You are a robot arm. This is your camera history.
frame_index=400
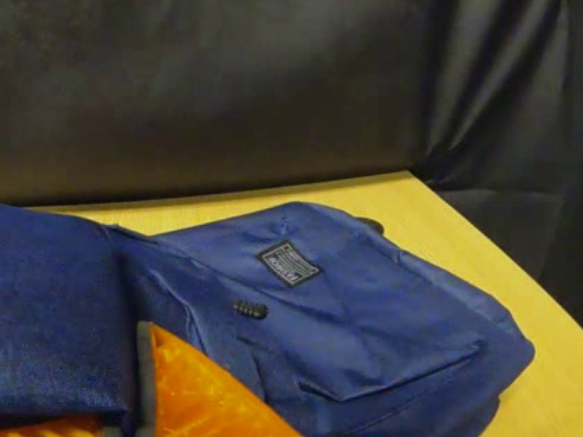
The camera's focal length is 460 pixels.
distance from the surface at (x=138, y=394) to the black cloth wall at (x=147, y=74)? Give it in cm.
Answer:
46.7 cm
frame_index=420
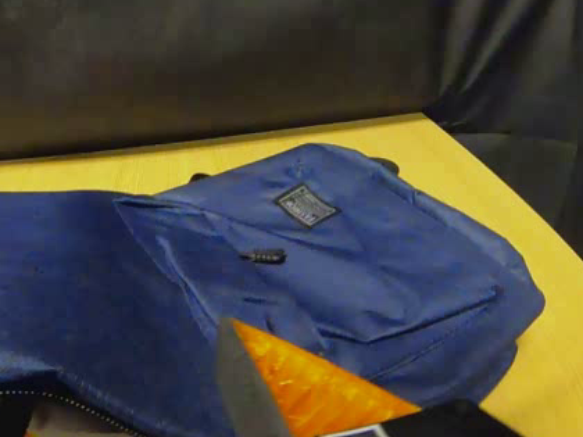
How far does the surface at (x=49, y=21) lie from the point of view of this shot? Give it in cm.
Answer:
42.2 cm
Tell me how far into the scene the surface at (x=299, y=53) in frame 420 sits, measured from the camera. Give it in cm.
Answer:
54.4 cm
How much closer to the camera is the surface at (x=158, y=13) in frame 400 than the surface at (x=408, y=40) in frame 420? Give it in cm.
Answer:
13.3 cm
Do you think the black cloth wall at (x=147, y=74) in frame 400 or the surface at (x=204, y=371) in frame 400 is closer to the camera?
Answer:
the surface at (x=204, y=371) in frame 400
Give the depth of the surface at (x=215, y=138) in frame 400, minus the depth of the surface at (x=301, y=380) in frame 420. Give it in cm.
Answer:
44.1 cm
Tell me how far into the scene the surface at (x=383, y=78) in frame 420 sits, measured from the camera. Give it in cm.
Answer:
60.3 cm
